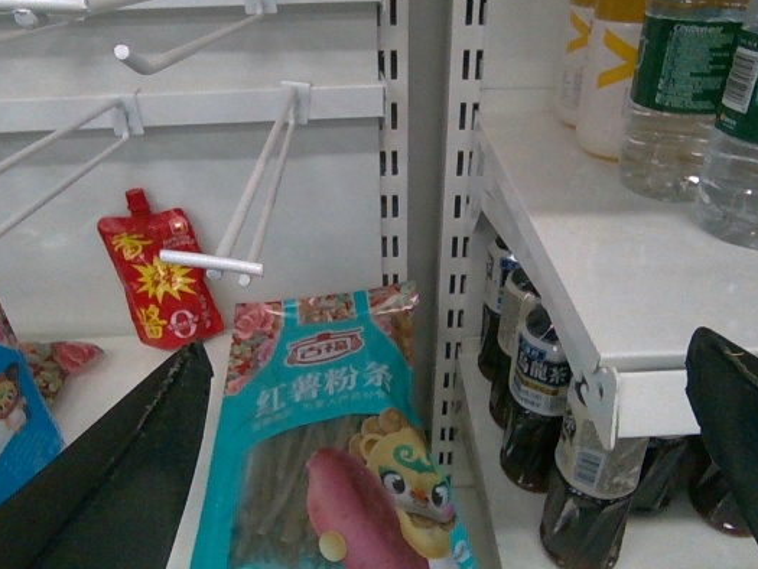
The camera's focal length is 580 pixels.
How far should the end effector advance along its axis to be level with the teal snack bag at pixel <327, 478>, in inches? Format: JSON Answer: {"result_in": 7.8}
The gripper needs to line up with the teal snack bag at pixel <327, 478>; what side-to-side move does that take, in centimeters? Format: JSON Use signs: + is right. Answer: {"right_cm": -5.5}
